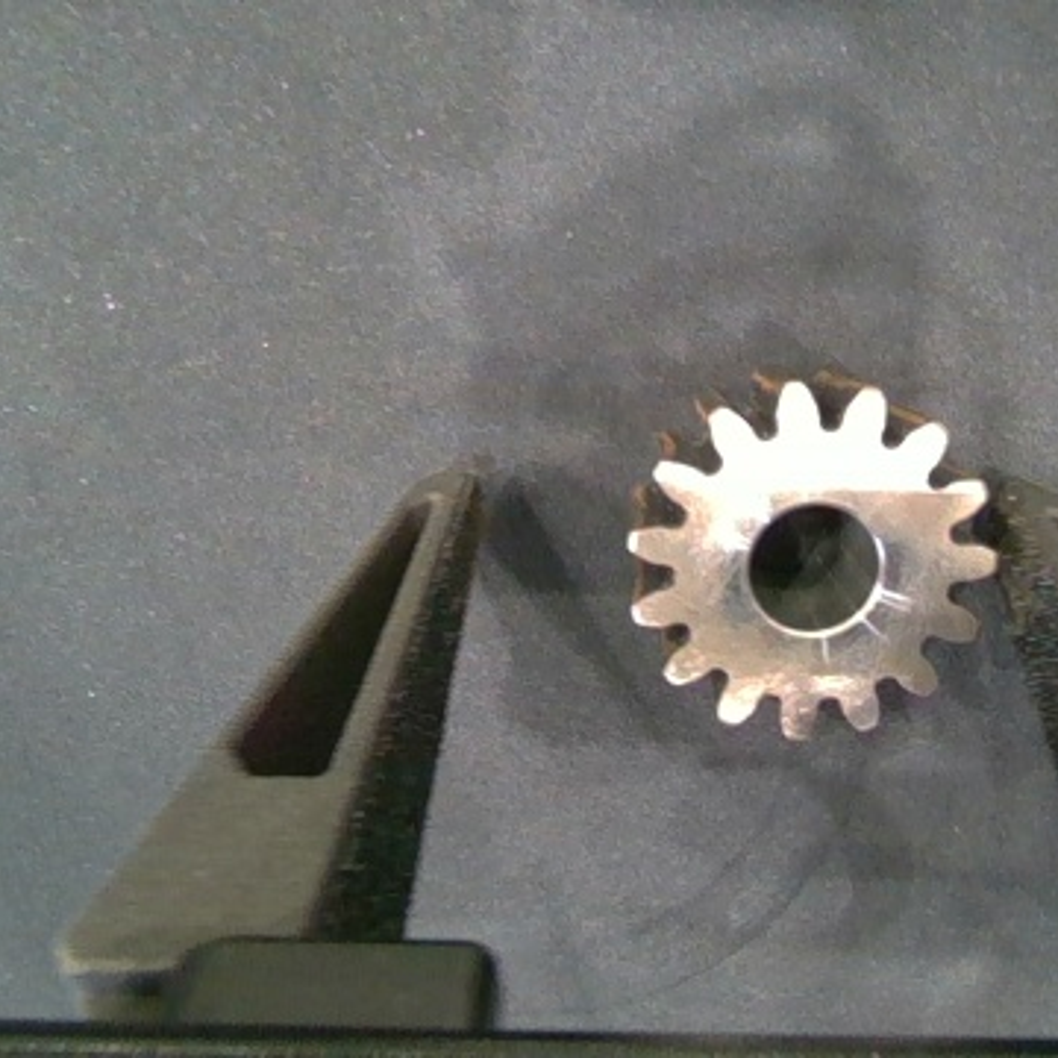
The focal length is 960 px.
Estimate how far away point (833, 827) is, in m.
0.143
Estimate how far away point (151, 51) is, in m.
0.115
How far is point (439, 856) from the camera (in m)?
0.142
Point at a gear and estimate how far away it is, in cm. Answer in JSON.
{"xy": [815, 556], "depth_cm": 11.9}
